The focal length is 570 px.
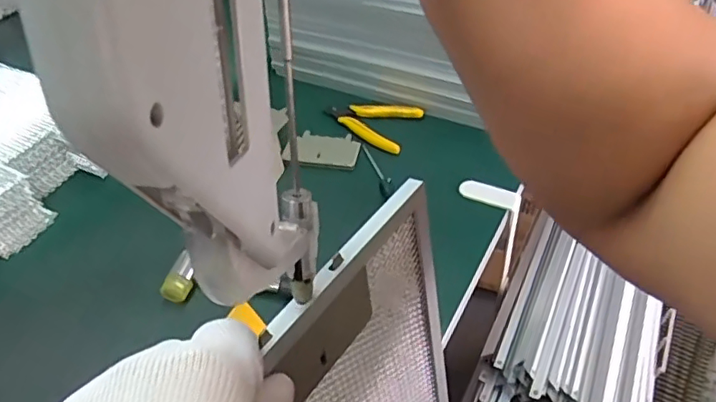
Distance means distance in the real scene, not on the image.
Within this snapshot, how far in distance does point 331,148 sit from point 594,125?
1.439 ft

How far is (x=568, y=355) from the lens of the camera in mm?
574

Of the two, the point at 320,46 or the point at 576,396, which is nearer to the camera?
the point at 576,396

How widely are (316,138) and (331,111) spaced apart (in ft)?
0.188

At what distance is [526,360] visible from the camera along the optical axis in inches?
22.89

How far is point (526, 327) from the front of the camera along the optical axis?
58.3cm

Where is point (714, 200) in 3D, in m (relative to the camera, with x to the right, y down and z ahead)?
(0.156, 0.000, 0.247)

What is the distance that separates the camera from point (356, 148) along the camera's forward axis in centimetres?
64.6

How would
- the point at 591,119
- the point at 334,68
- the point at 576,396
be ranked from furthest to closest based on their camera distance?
the point at 334,68
the point at 576,396
the point at 591,119

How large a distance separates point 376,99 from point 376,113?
2.02 inches

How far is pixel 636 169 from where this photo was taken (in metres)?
0.248

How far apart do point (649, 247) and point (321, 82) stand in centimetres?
55.0

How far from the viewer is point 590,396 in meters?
0.567

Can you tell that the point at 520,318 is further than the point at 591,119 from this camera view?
Yes

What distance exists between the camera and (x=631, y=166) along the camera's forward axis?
247mm

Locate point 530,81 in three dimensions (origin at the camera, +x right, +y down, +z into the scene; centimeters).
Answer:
(6.8, -4.7, 22.3)

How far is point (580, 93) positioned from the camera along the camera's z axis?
0.739 ft

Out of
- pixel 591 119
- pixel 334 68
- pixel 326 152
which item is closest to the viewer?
pixel 591 119

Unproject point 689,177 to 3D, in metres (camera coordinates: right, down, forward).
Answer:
(0.145, -0.010, 0.247)

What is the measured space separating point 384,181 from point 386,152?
0.212 ft

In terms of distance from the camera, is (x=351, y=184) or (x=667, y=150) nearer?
(x=667, y=150)

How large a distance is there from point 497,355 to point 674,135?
0.421m

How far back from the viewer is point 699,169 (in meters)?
0.244
